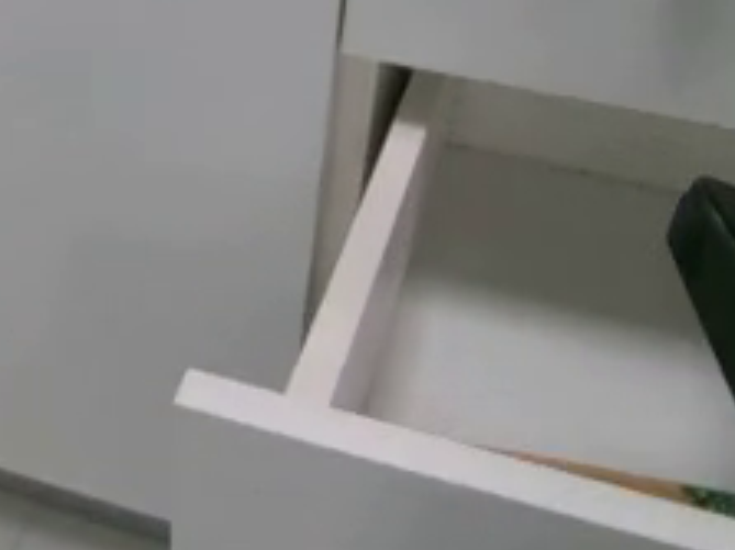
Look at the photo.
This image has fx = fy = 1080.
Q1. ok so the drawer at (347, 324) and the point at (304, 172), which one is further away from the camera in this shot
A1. The point at (304, 172)

